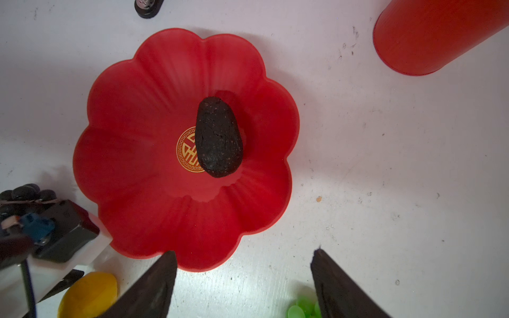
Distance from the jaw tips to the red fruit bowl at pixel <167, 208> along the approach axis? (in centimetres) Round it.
About 12 cm
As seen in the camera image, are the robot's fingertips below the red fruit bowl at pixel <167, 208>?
Yes
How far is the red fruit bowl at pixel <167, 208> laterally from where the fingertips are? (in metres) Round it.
0.10 m left
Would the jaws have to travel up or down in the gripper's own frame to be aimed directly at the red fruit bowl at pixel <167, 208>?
Down
